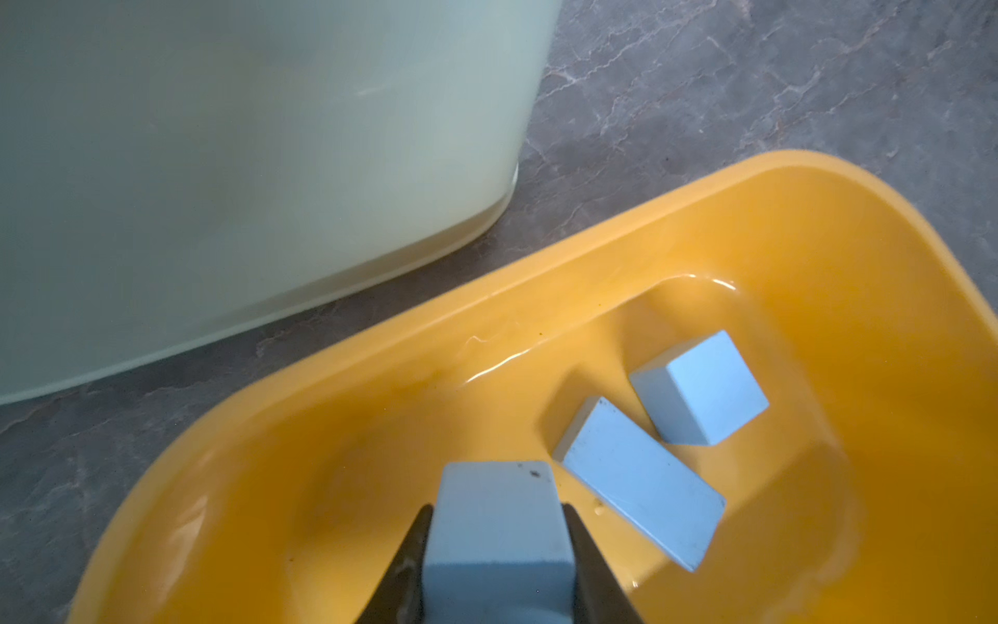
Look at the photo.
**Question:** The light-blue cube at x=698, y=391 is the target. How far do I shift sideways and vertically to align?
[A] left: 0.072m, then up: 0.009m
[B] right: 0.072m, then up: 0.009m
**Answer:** [B] right: 0.072m, then up: 0.009m

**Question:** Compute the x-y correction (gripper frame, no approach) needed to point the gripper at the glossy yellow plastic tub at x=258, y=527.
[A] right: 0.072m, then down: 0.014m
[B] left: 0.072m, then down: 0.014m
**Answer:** [B] left: 0.072m, then down: 0.014m

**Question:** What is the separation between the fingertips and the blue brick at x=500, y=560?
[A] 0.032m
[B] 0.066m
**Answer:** [A] 0.032m

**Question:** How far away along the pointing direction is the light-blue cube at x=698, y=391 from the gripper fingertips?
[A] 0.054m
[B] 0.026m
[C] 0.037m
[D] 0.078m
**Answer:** [C] 0.037m

